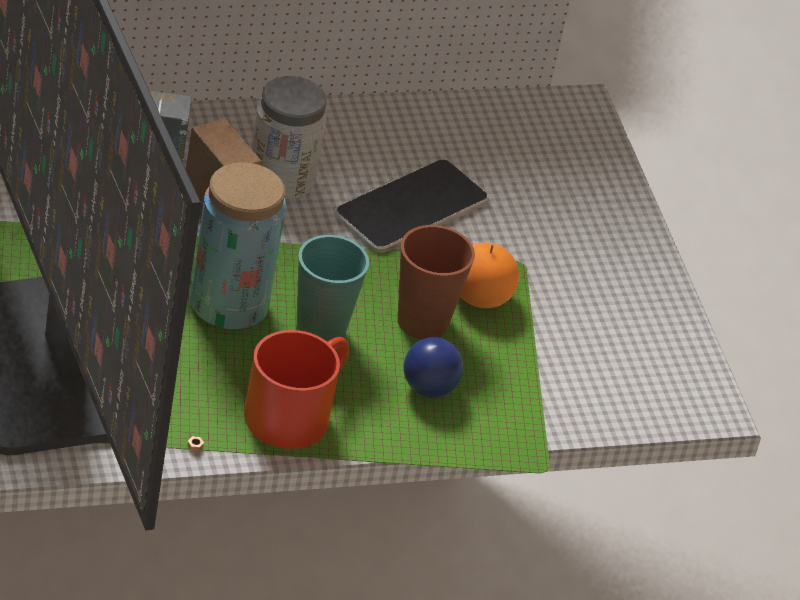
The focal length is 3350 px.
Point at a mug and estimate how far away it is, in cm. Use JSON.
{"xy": [293, 387], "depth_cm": 304.7}
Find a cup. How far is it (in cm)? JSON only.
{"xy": [329, 284], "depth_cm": 313.0}
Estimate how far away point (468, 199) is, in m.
3.383
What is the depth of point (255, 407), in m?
3.083
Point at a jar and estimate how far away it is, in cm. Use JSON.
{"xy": [291, 132], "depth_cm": 328.9}
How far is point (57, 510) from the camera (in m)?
4.049
